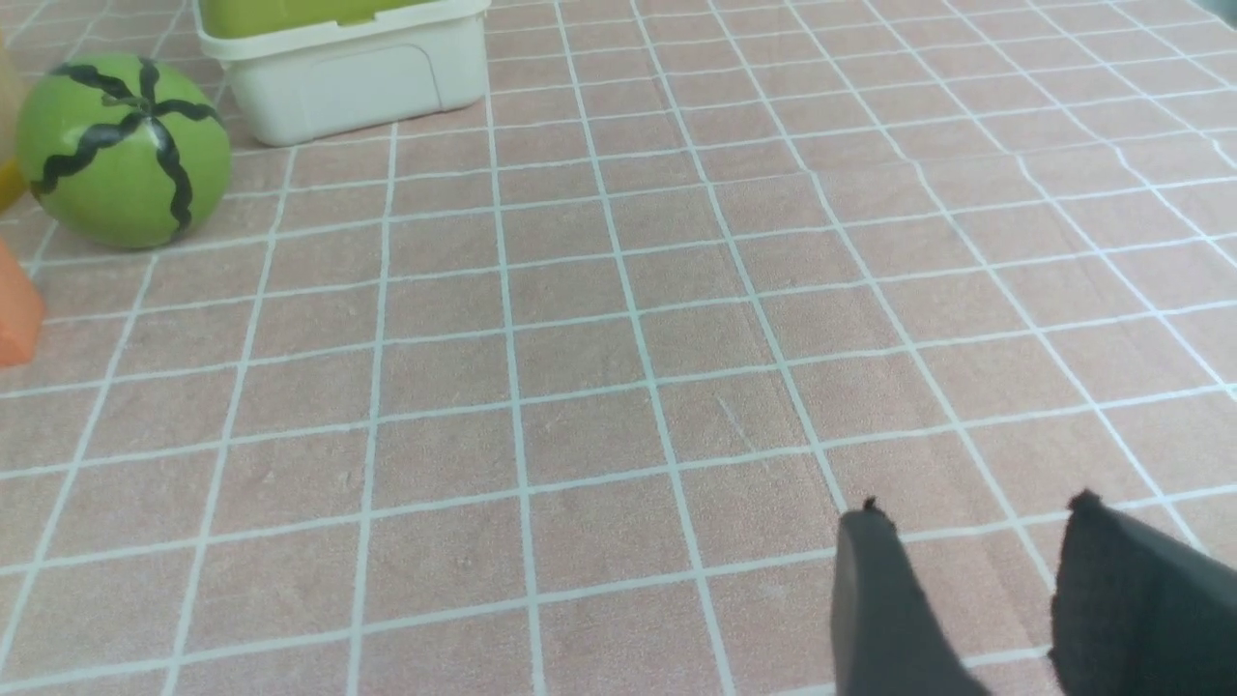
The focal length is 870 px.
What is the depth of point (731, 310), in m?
0.328
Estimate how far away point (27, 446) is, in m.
0.303
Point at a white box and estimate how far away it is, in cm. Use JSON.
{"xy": [349, 76], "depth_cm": 42.8}
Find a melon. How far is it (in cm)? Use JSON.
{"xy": [121, 150], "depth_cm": 33.4}
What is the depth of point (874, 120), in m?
0.424
